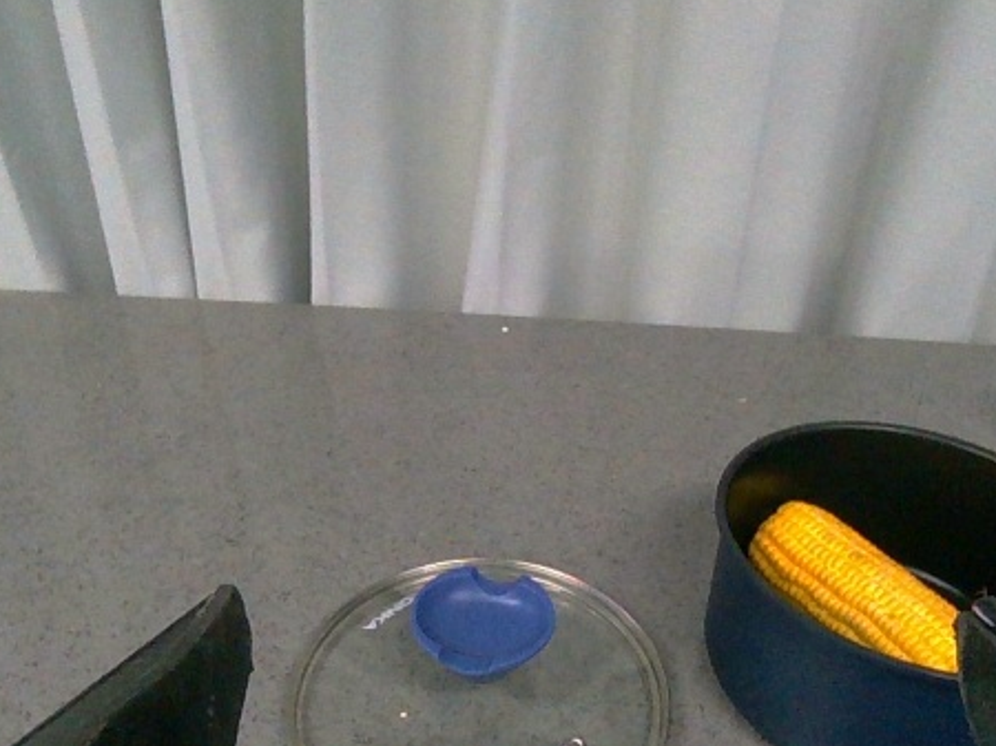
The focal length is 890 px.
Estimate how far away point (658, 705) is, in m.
0.395
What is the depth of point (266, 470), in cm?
55.3
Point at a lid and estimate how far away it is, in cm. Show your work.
Location: (476, 713)
Endpoints: (288, 715), (669, 715)
Size in the image = 669 - 288 = 381 px
Physical size ≈ 16.6 cm
Depth = focal length · physical size / size in the image = 890 · 16.6 / 381 = 38.8 cm
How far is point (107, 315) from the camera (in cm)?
74.7
